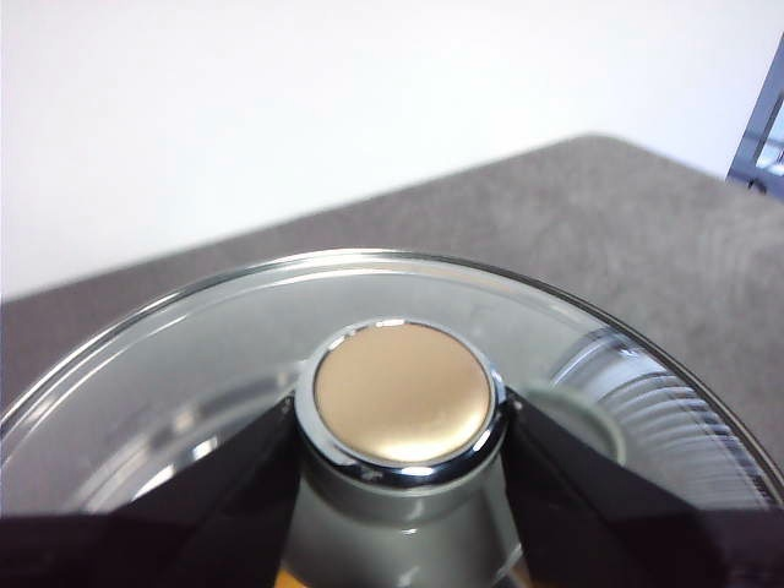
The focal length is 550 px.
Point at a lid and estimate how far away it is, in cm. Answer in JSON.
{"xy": [153, 392], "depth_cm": 16.8}
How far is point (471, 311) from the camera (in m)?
0.192
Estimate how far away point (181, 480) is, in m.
0.088
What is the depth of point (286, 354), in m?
0.182
